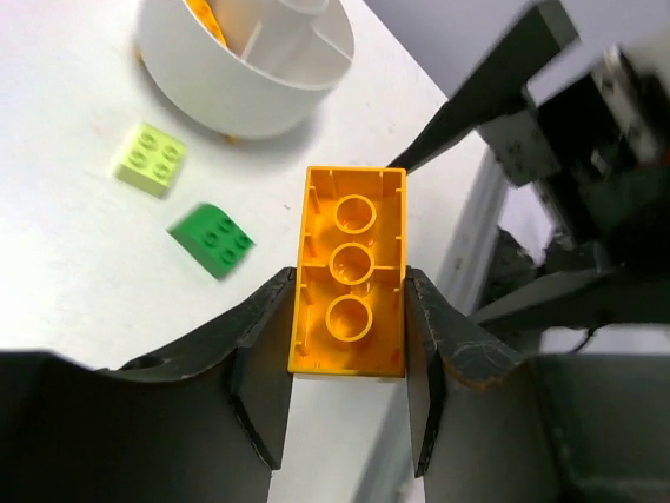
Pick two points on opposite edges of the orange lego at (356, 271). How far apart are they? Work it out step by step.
True span ≈ 3.2 cm
Endpoints: (297, 271), (404, 272)
Span in pixels = sqrt((404 - 297)^2 + (272 - 271)^2) = 107 px
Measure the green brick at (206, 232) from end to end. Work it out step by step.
True span ≈ 4.7 cm
Endpoints: (189, 215), (237, 263)
Span in pixels = sqrt((237 - 189)^2 + (263 - 215)^2) = 68 px
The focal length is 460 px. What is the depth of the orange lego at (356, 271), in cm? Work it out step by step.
Depth = focal length * true span / span in pixels = 460 * 3.2 / 107 = 13.8 cm
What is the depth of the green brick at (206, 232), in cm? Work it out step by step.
Depth = focal length * true span / span in pixels = 460 * 4.7 / 68 = 31.8 cm
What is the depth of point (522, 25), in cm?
16.6
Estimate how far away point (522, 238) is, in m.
0.612
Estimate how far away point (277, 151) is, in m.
0.403
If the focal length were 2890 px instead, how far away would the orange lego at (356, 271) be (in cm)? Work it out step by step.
Depth = focal length * true span / span in pixels = 2890 * 3.2 / 107 = 86.4 cm
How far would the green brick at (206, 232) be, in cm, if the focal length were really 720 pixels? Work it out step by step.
Depth = focal length * true span / span in pixels = 720 * 4.7 / 68 = 49.8 cm
